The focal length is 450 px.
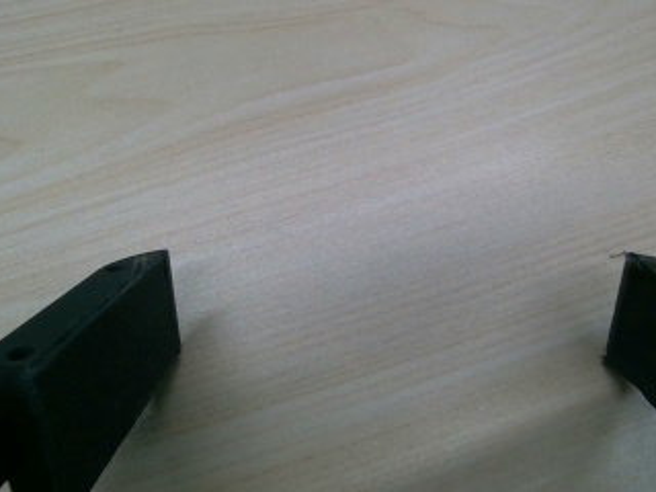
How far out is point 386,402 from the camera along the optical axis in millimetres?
96

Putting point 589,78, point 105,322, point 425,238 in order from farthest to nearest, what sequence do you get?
point 589,78 → point 425,238 → point 105,322

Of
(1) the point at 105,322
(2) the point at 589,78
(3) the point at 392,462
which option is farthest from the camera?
(2) the point at 589,78

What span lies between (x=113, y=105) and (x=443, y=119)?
0.323 ft

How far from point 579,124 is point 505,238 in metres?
0.046

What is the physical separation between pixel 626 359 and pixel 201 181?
0.108 meters

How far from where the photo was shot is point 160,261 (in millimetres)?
83

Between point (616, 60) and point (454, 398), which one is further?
point (616, 60)

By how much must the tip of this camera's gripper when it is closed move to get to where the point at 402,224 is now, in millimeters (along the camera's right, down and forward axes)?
(3, -13, 1)

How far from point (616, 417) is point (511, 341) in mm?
26

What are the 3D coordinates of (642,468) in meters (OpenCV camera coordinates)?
(0.065, 0.046, 0.087)

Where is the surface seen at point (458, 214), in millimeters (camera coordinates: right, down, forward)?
(34, -8, 114)

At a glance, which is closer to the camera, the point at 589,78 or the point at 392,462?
the point at 392,462

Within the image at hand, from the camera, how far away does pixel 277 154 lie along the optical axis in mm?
126

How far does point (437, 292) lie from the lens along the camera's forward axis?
0.105m

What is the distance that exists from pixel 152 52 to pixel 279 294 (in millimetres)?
95

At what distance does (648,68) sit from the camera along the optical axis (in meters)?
0.133

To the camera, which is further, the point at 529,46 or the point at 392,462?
the point at 529,46

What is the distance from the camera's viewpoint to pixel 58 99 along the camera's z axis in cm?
14.0

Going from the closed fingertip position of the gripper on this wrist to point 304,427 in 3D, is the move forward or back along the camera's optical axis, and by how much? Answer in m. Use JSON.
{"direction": "back", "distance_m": 0.018}

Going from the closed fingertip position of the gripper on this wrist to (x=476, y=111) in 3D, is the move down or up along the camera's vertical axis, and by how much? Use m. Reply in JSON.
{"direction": "up", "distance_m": 0.047}

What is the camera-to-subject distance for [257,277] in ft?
0.361

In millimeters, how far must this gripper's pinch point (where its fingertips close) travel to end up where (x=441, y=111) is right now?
53

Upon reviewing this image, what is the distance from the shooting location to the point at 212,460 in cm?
9.4

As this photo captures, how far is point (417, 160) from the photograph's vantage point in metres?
0.122

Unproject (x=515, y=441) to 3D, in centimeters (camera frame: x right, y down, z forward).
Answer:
(4.0, 4.1, 9.1)

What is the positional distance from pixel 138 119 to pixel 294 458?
0.103 meters
